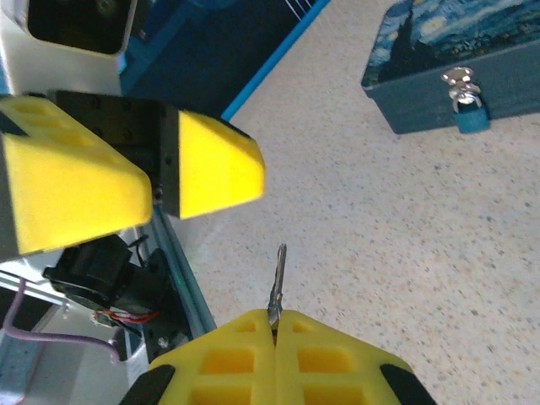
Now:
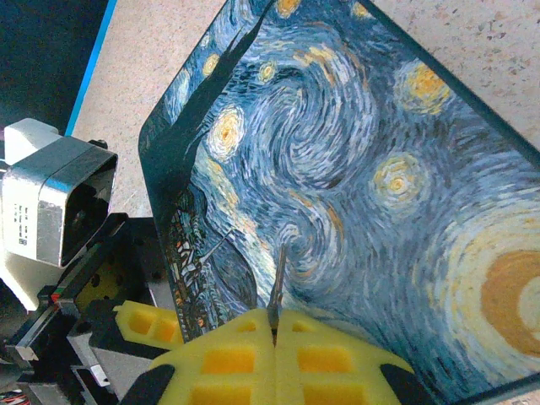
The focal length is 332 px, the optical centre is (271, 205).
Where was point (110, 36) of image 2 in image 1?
[268, 82]
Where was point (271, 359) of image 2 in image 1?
on the gripper
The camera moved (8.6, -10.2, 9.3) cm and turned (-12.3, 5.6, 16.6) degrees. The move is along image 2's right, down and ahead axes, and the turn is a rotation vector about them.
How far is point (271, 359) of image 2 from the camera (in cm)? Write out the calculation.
Same point in image 1: it moves with the camera, so can't triangulate
Depth ≈ 6.6 cm
